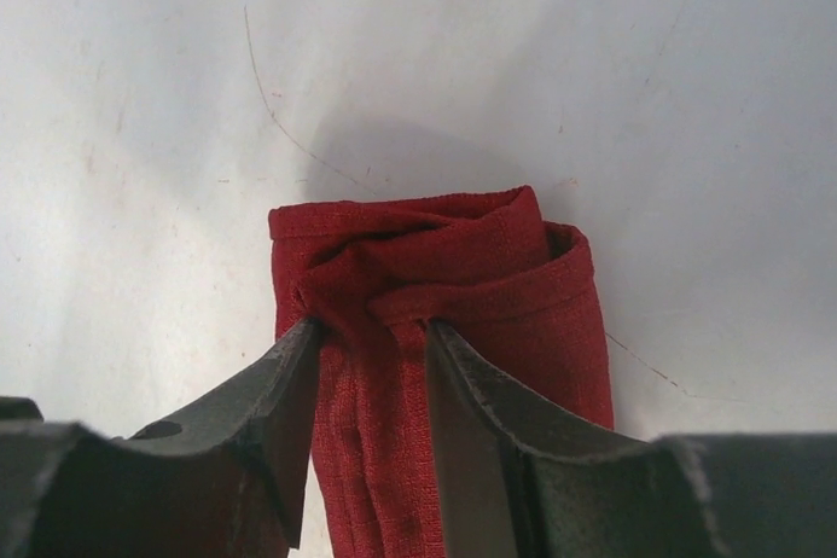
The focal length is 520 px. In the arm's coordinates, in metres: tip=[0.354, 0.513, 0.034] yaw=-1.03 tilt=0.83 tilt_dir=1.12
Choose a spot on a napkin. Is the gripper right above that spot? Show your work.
Napkin: at (464, 257)
Going straight down, the gripper lands at: (372, 327)
Error right in the picture ~ 0.028 m
Error up in the picture ~ 0.024 m
Picture right, in the arm's axes = (cos(yaw), sin(yaw)) = (cos(-1.03), sin(-1.03)) = (0.515, -0.857)
Picture up, in the arm's axes = (-sin(yaw), cos(yaw)) = (0.857, 0.515)
Move = error right * picture right + error up * picture up = 0.028 * (0.515, -0.857) + 0.024 * (0.857, 0.515) = (0.035, -0.012) m
Goal = tip + move = (0.354, 0.513) + (0.035, -0.012) = (0.389, 0.501) m
Length of the move = sqrt(0.035**2 + (-0.012)**2) = 0.037 m
Lined up (within 0.02 m)? 0.037 >= 0.02, so no
